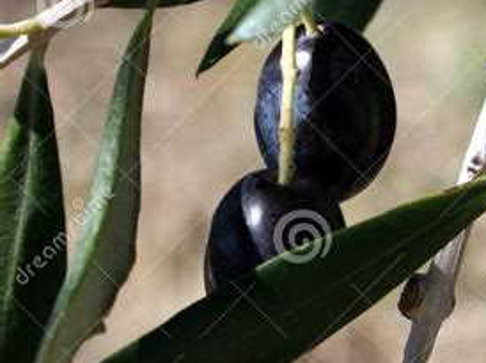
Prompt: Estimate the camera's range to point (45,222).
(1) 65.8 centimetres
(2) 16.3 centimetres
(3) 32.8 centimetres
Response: 3

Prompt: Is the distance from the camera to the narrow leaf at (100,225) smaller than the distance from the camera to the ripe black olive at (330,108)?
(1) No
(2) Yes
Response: 2

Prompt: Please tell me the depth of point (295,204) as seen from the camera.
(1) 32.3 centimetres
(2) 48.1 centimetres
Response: 1

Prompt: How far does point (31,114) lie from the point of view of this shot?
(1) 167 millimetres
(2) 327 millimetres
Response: 2

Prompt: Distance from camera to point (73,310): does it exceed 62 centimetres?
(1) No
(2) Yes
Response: 1

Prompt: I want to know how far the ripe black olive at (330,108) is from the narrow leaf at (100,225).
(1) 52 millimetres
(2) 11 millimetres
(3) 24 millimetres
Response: 1

